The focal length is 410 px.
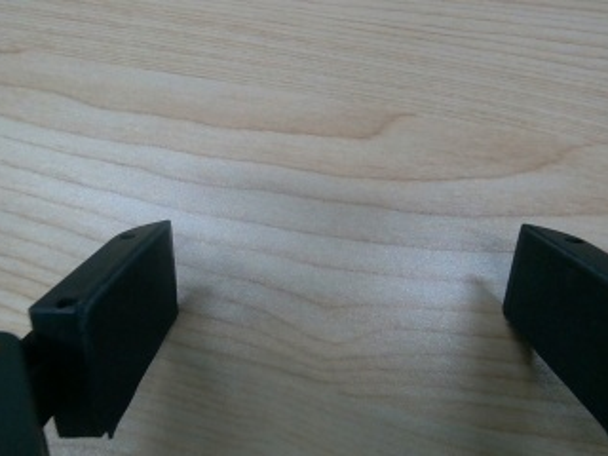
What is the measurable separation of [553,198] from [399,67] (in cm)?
7.9

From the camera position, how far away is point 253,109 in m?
0.163

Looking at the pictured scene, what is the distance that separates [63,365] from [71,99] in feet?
0.447

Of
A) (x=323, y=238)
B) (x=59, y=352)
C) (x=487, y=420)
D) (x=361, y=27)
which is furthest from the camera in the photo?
(x=361, y=27)

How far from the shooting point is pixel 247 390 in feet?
0.397

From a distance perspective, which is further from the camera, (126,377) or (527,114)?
(527,114)

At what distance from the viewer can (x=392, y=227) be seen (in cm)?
14.2

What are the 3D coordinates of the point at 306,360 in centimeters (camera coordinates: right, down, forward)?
(0.1, 4.0, 12.4)

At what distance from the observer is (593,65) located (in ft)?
0.567

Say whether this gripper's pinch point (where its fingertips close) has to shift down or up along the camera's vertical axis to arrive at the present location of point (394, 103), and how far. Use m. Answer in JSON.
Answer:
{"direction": "up", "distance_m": 0.058}

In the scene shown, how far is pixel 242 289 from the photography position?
133 mm

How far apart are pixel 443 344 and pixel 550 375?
32 mm

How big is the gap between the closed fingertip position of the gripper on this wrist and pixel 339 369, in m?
0.036

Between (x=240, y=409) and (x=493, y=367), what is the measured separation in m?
0.076

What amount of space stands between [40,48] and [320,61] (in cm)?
12.1

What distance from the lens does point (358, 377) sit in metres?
0.122

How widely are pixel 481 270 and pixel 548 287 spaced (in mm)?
49

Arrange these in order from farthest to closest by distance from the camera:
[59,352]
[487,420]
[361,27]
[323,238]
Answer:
[361,27] > [323,238] > [487,420] > [59,352]

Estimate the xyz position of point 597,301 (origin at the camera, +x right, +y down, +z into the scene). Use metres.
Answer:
(0.053, 0.013, 0.074)

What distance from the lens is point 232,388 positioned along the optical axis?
121 mm

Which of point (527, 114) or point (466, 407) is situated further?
point (527, 114)

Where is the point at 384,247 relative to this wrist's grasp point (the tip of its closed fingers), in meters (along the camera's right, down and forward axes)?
(0.020, -0.002, 0.027)

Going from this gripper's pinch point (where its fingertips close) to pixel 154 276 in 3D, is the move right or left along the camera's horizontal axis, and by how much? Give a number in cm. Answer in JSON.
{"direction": "left", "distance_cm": 3.9}

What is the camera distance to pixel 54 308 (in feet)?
0.205

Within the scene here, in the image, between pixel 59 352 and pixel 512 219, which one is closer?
pixel 59 352

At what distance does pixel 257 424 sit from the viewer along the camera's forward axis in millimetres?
117

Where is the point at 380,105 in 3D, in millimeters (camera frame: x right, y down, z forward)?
(30, -49, 164)
